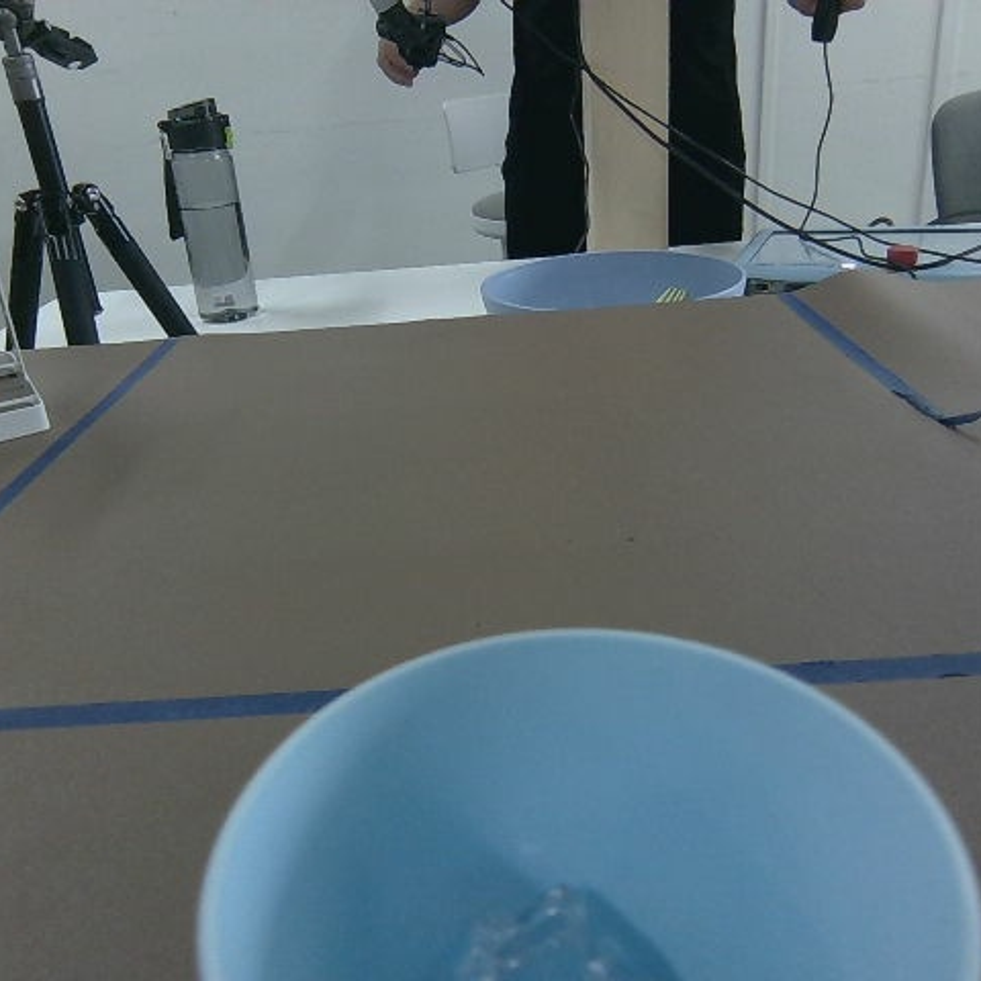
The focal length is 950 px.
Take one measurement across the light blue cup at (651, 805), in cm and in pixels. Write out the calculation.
Actual size ≈ 8.2 cm
Endpoints: (236, 805), (943, 805)
Size in the image = 943 − 236 = 707 px
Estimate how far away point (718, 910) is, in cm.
13.1
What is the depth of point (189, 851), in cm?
21.9
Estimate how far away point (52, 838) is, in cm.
22.6
